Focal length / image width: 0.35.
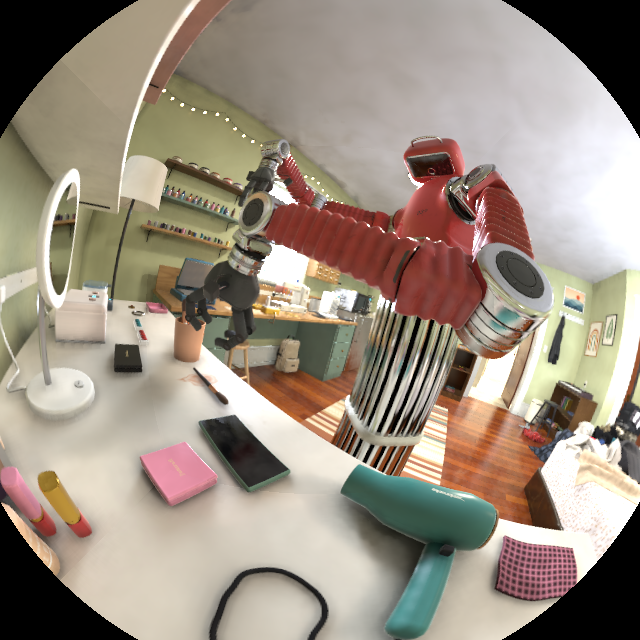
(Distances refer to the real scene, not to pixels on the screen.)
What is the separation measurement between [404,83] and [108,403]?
2027 mm

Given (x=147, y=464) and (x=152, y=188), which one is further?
(x=152, y=188)

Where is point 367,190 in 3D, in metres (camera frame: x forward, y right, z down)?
(2.666, 0.658, -1.793)

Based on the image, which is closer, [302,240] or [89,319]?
[302,240]

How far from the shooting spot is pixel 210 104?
1.101 metres

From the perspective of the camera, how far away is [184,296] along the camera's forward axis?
1186mm

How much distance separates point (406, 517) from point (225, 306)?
1540 mm

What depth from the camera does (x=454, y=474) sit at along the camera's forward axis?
115.9 centimetres

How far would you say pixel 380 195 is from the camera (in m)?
2.699

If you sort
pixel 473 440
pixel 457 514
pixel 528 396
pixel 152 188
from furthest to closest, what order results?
pixel 528 396 → pixel 473 440 → pixel 152 188 → pixel 457 514

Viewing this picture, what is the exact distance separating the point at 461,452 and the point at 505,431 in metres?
1.200

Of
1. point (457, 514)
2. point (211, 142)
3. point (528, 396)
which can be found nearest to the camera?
point (457, 514)

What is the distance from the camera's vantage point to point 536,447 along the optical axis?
1.421 metres

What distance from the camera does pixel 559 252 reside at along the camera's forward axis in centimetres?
170.9

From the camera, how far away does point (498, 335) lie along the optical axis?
16.0 centimetres

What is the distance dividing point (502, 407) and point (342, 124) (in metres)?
4.646

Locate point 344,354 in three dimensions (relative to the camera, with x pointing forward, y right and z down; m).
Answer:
(2.778, 0.311, 0.437)

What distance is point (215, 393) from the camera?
37.2cm

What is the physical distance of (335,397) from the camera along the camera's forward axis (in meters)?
2.217

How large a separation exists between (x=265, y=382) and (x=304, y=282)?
4.390 ft

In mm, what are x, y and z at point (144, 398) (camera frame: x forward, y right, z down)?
(276, -297, 133)

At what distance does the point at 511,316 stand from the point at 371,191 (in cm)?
313.5

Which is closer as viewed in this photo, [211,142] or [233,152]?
[211,142]
